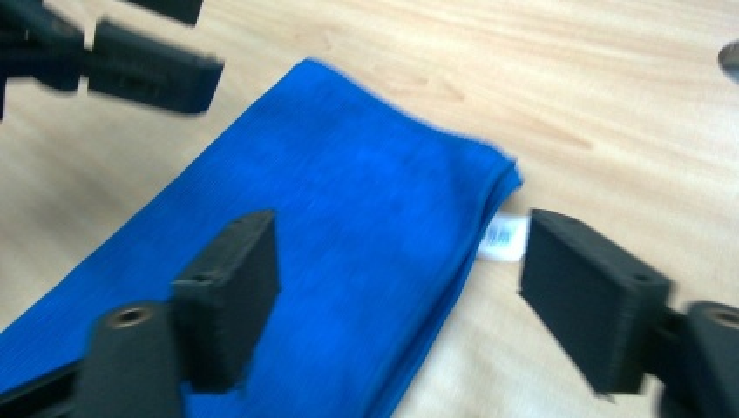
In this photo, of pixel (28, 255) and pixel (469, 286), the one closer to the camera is pixel (469, 286).
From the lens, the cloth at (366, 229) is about 0.17 meters away.
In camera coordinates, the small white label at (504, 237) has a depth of 0.17 meters.
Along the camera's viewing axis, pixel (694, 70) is 0.21 meters out.
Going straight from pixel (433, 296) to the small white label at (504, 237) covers 0.05 meters.
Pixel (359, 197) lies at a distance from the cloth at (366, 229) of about 0.02 meters.
